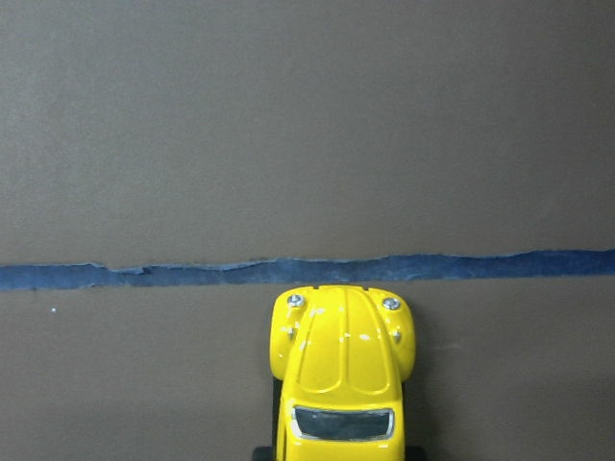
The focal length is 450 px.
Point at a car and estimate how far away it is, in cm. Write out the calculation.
Location: (342, 346)
Edge pixels: (271, 370), (402, 381)
Size in pixels = √((402 - 271)² + (381 - 370)²) = 131 px
Actual size ≈ 4.0 cm
Depth = focal length · actual size / size in pixels = 450 · 4.0 / 131 = 13.7 cm
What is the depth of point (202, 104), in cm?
16.5
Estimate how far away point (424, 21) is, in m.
0.164
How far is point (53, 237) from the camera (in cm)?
16.5
